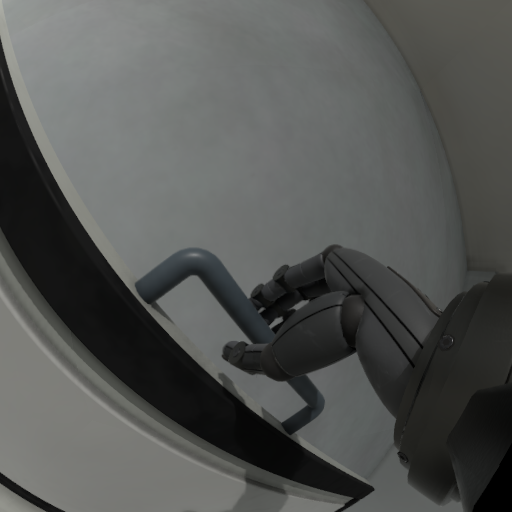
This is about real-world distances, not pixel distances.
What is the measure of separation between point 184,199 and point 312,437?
55.5 cm

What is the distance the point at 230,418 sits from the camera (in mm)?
135

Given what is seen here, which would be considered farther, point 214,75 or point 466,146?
point 466,146

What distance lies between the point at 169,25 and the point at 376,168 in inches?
21.45

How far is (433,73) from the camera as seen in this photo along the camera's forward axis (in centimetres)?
72.3

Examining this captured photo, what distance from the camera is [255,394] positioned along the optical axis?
356 millimetres

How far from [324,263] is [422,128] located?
108.3cm

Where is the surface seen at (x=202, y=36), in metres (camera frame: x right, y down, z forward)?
(-0.091, -0.373, 0.287)

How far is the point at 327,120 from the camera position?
433mm

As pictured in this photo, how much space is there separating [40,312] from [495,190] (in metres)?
1.65

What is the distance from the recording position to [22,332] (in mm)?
88

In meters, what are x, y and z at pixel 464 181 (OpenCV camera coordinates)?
(1.169, -0.418, 0.962)

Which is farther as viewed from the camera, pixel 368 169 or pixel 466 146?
pixel 466 146

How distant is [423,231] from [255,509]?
0.87 metres

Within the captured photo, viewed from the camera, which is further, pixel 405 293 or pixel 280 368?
pixel 280 368

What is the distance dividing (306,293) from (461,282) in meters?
1.59

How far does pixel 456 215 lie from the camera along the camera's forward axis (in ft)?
3.35

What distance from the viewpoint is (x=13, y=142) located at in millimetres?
68

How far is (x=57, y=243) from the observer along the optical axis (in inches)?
3.43

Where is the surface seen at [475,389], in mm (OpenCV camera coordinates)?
(37, 23, 25)

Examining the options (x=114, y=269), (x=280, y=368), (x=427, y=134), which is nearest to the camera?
(x=280, y=368)

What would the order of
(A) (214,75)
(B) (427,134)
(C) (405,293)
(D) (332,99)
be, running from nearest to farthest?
(C) (405,293), (A) (214,75), (D) (332,99), (B) (427,134)

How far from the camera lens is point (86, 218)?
0.355 feet
